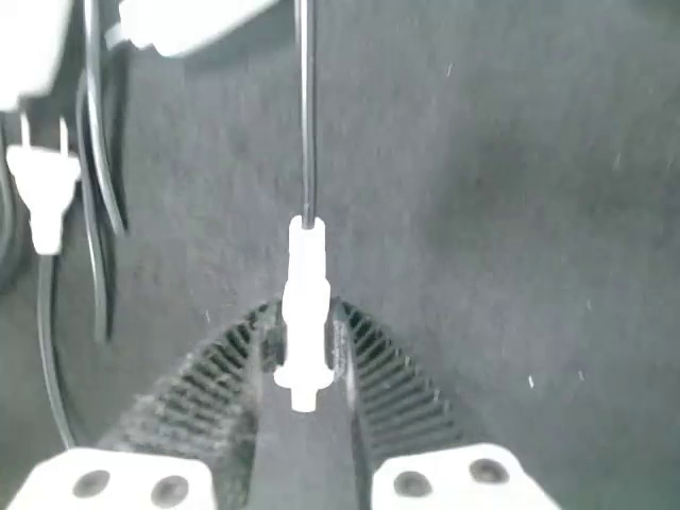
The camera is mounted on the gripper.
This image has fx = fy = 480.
The estimated depth of the surface at (578,440) from the camera is 21 centimeters.
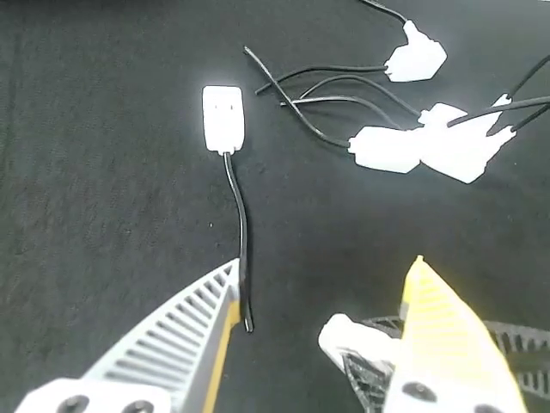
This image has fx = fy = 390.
The estimated depth of the surface at (392,290) from the camera is 28 centimeters.
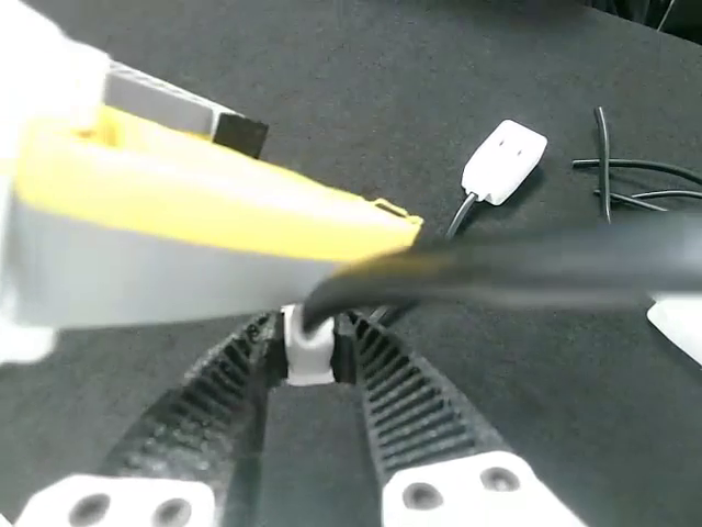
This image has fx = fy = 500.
The estimated depth of the surface at (665,484) from the camera is 21 centimeters.
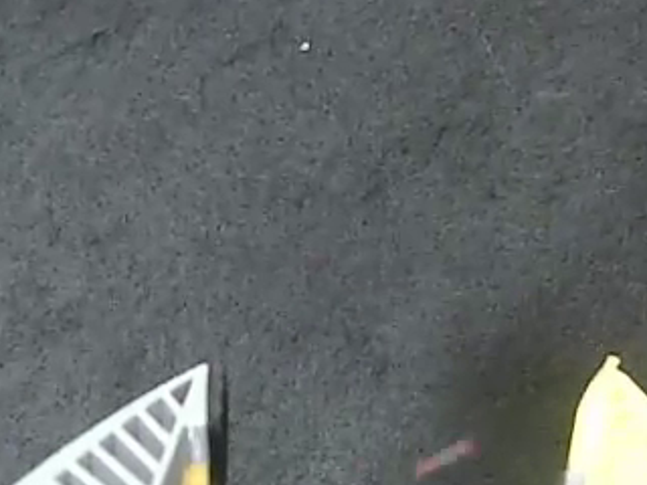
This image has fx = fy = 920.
The estimated depth of the surface at (557,306) from the camera is 19 centimeters.
